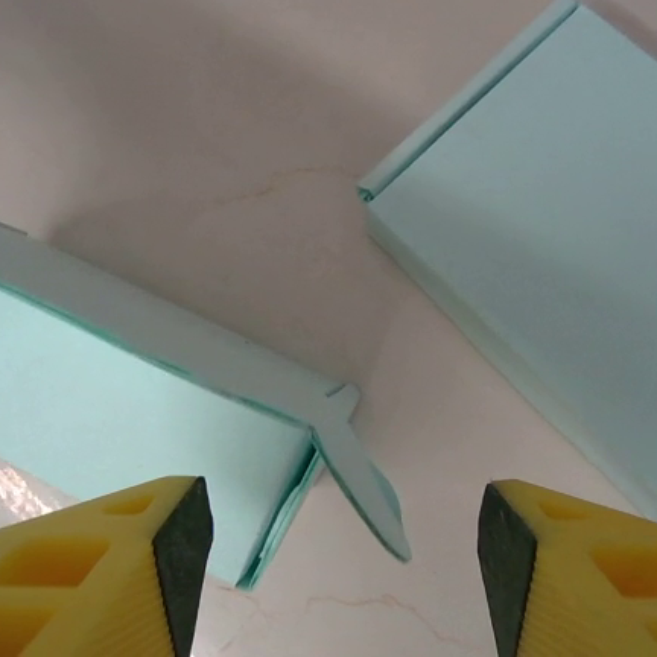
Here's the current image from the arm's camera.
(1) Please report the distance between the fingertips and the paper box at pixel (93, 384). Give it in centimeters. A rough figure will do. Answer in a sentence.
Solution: The gap is 7 centimetres.
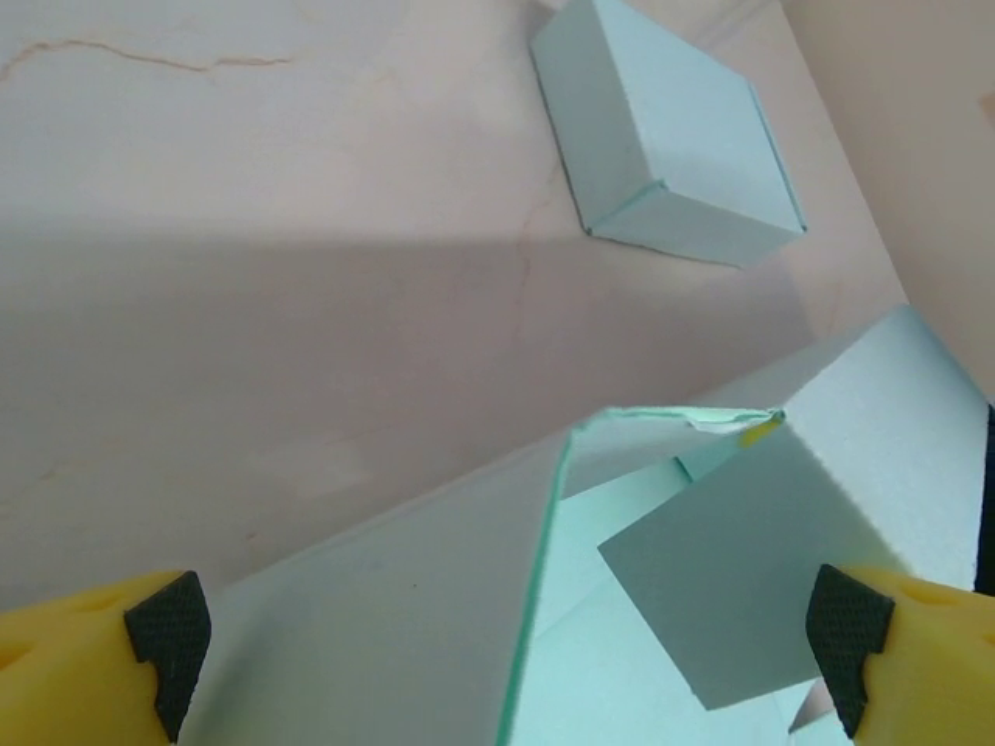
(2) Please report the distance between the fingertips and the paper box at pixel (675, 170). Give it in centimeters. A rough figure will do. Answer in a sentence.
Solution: The gap is 21 centimetres.
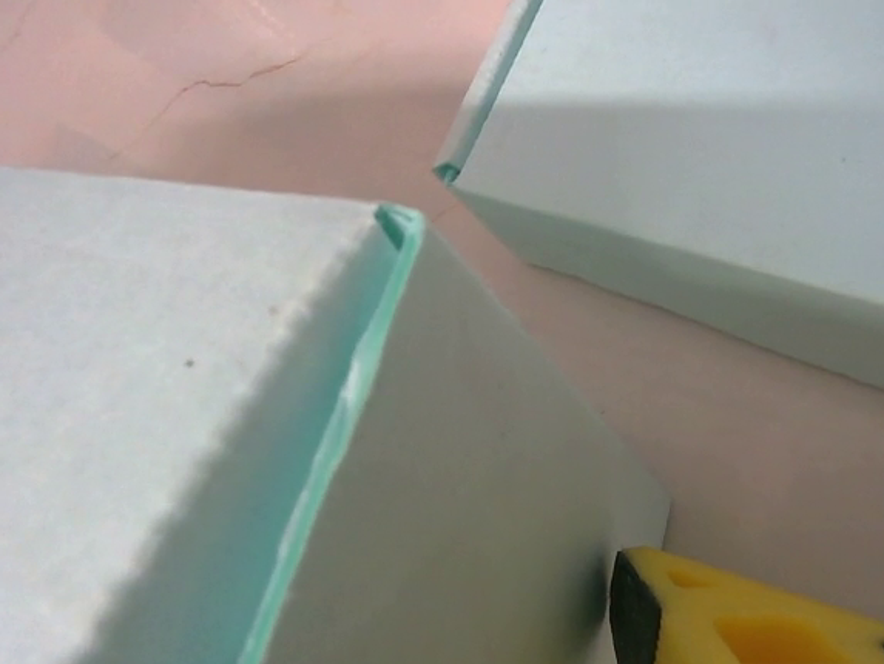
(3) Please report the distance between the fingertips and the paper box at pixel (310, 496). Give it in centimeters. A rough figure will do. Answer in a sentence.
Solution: The gap is 6 centimetres.
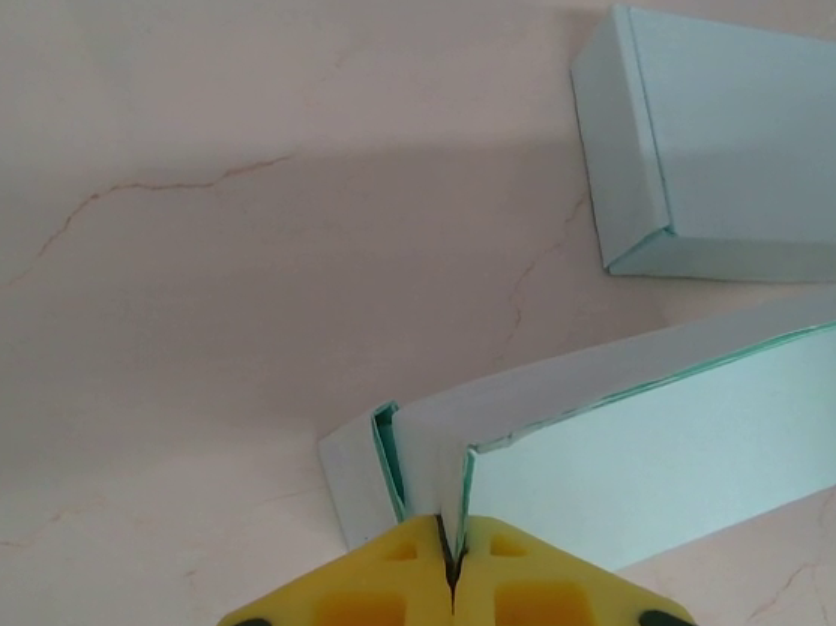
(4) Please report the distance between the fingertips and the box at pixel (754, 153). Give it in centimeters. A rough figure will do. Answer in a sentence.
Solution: The gap is 22 centimetres.
